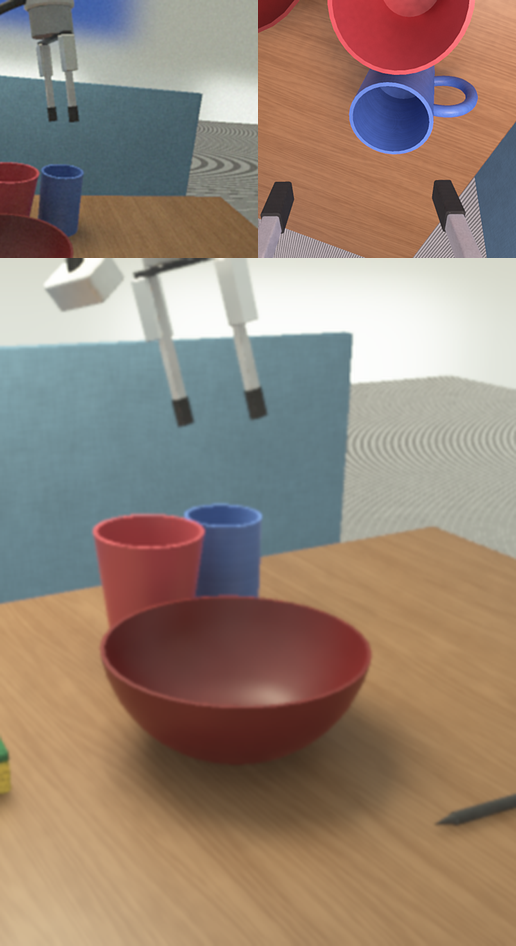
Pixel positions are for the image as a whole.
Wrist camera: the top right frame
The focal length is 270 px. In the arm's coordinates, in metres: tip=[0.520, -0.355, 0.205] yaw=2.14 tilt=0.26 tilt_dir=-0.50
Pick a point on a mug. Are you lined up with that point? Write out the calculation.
Mug: at (401, 110)
Going straight down, the gripper lands at: (400, 66)
Error right in the picture ≈ 0.008 m
Error up in the picture ≈ -0.038 m
Picture right, in the arm's axes = (cos(yaw), sin(yaw)) = (cos(2.14), sin(2.14)) = (-0.539, 0.842)
Picture up, in the arm's axes = (-sin(yaw), cos(yaw)) = (-0.842, -0.539)
Move = error right · picture right + error up · picture up = 0.008 · (-0.539, 0.842) + (-0.038) · (-0.842, -0.539) = (0.028, 0.027) m
Target = tip + move = (0.520, -0.355) + (0.028, 0.027) = (0.548, -0.328) m
Distance to move = √(0.028² + 0.027²) = 0.039 m
Lined up (within 0.02 m)? 0.039 ≥ 0.02, so no
